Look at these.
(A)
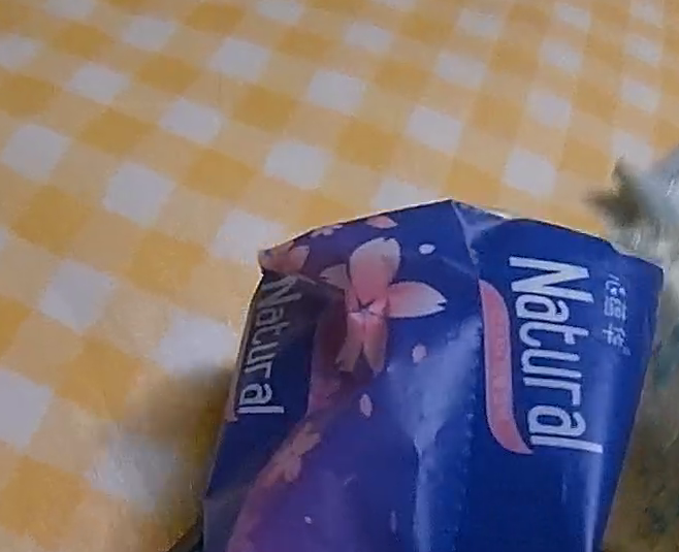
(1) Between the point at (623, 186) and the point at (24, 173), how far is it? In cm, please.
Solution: Roughly 21.6 cm.
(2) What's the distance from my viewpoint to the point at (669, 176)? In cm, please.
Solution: Roughly 28.0 cm.
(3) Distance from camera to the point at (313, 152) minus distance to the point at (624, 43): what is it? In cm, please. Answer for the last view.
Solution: Roughly -8.1 cm.
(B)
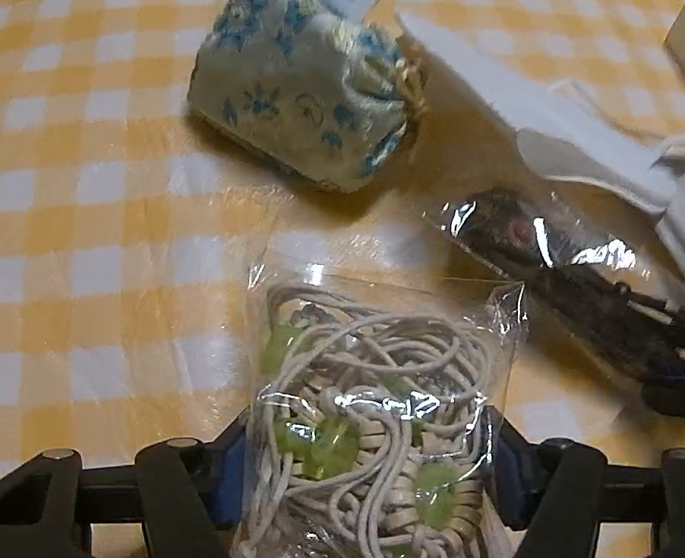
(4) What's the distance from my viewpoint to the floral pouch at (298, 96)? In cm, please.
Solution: Roughly 19.1 cm.
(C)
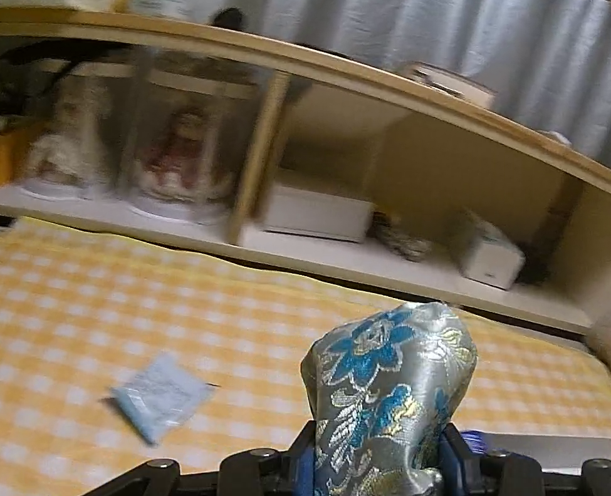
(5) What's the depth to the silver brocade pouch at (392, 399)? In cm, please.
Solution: Roughly 10.9 cm.
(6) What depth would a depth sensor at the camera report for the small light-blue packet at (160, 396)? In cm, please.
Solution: Roughly 40.2 cm.
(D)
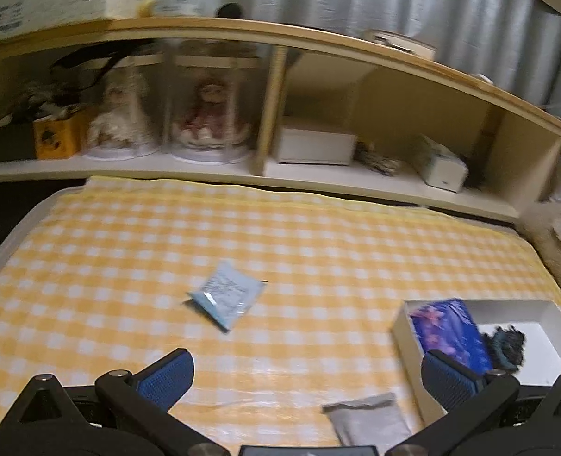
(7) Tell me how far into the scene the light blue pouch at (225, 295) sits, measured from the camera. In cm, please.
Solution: Roughly 41.6 cm.
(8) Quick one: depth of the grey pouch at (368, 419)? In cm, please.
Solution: Roughly 30.1 cm.
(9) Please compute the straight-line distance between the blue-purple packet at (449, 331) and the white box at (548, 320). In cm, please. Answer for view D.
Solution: Roughly 28.7 cm.
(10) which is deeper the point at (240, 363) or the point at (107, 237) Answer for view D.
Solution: The point at (107, 237).
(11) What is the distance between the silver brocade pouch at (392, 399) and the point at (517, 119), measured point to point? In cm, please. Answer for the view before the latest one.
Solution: Roughly 100.7 cm.
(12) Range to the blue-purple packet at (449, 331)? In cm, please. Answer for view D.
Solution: Roughly 35.1 cm.
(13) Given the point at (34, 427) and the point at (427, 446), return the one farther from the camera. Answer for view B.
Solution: The point at (34, 427).
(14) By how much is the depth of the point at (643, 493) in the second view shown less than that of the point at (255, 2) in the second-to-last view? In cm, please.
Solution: 74.0 cm.
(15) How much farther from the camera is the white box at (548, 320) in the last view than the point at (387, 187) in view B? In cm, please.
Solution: 21.6 cm.
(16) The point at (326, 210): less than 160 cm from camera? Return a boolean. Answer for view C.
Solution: True
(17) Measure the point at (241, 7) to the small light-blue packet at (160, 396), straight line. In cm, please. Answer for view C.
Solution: Roughly 74.3 cm.
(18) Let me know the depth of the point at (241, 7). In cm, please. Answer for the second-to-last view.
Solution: Roughly 83.1 cm.
